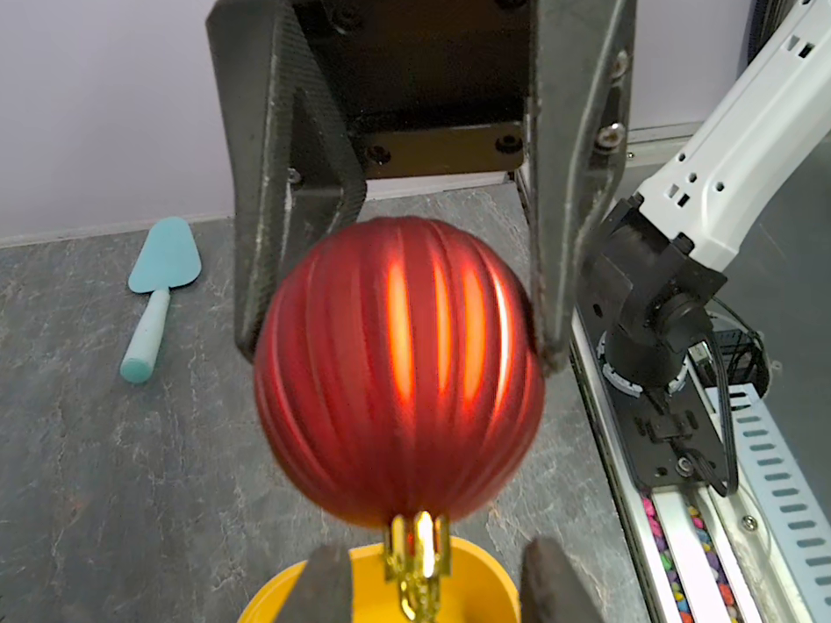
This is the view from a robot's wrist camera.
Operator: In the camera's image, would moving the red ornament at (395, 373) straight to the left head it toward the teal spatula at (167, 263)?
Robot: yes
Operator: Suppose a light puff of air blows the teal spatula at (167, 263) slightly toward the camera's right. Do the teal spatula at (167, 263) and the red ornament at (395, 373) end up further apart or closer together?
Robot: closer together
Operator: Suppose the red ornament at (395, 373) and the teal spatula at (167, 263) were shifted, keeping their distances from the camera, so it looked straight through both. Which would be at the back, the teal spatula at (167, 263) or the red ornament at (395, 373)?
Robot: the teal spatula
